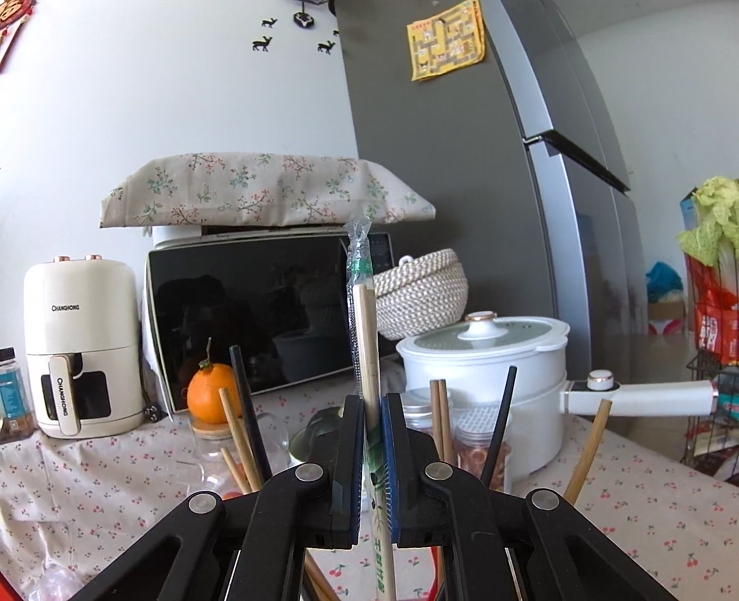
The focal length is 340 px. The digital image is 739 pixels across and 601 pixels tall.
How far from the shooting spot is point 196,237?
1.530ft

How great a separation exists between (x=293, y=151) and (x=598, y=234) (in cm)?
83.2

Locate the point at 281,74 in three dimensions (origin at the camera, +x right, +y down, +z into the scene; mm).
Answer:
(-290, -759, 887)

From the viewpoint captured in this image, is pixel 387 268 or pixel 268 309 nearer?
pixel 268 309

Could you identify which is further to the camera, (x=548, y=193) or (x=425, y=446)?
(x=548, y=193)

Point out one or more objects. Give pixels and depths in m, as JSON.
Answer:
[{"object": "wrapped chopsticks", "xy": [366, 333], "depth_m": 0.104}]

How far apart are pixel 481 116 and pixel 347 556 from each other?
2.646 feet

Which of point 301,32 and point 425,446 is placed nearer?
point 425,446

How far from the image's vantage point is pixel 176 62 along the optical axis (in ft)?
2.280

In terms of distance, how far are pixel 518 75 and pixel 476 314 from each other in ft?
1.718

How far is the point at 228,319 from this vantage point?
500 millimetres

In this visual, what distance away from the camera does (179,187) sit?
0.426 meters

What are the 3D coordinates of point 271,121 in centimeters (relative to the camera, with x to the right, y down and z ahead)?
(-29.5, -55.6, 87.3)

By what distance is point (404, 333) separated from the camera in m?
0.513

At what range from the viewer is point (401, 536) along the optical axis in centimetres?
5.4

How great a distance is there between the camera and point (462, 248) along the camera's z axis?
76.0 cm

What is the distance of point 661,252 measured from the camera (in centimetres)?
194.5

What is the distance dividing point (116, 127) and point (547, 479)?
45.70 inches
